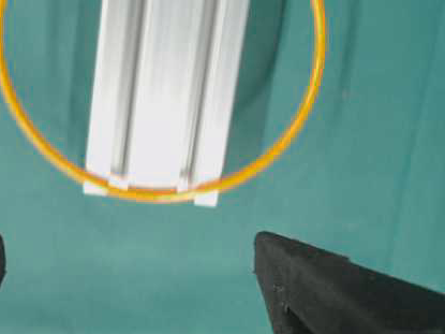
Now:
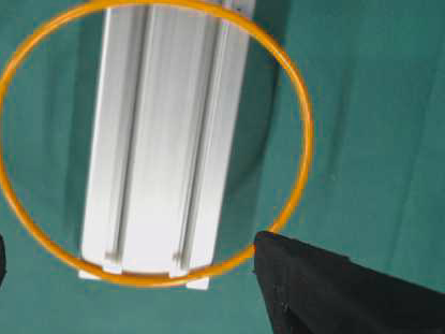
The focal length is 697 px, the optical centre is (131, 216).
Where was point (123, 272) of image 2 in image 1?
[130, 186]
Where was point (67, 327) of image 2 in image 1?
[71, 252]
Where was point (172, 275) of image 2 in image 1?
[180, 189]
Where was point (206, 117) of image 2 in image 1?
[215, 21]
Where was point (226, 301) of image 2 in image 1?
[234, 225]
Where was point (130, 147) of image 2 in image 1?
[136, 54]
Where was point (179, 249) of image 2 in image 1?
[187, 163]
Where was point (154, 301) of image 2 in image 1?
[161, 225]
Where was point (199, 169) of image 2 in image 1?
[208, 76]
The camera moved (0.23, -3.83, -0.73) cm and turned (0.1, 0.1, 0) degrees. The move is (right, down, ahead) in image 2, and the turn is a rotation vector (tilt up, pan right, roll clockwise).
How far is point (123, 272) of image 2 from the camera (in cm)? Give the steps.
Same point in image 1: (130, 186)
Lens distortion: small
Without the rotation = (130, 186) rotated by (-0.1, -0.1, 0) degrees = (129, 187)
Parallax in y = 187 − 272 = -85 px
Pixels from centre = 187 − 216 = -29 px
Depth = (focal length × move down − pixels from centre × move ahead) / parallax = (697 × (-3.83) − (-29) × (-0.73)) / (-85) = (-2669.51 − 21.17) / (-85) = -2690.68 / (-85) = 31.7 cm
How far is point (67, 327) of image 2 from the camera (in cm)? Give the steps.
Same point in image 1: (71, 252)
Lens distortion: small
Without the rotation = (71, 252) rotated by (-0.1, -0.1, 0) degrees = (70, 253)
Parallax in y = 253 − 327 = -74 px
Pixels from centre = 253 − 216 = 37 px
Depth = (focal length × move down − pixels from centre × move ahead) / parallax = (697 × (-3.83) − 37 × (-0.73)) / (-74) = (-2669.51 − (-27.01)) / (-74) = -2642.5 / (-74) = 35.7 cm
